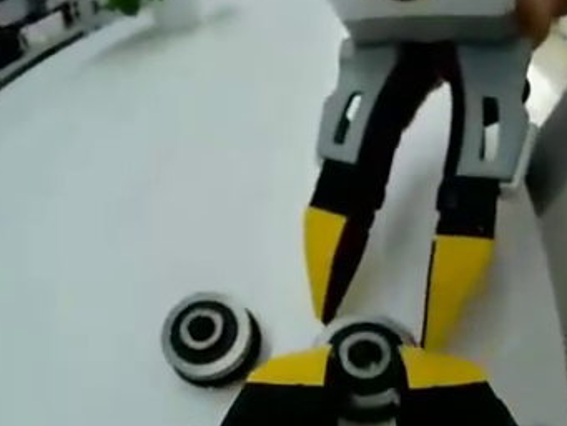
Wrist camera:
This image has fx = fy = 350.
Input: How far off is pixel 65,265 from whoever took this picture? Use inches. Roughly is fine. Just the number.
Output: 8
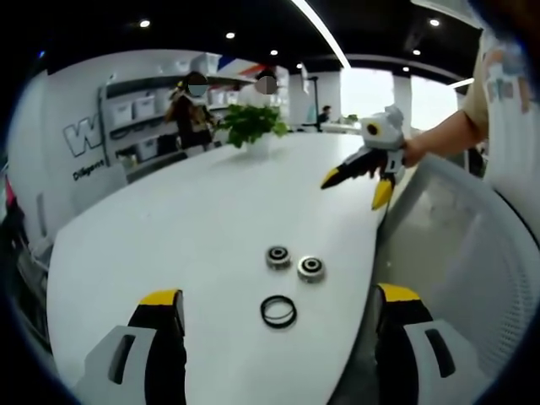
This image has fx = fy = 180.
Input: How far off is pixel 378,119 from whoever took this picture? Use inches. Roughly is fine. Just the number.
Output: 9
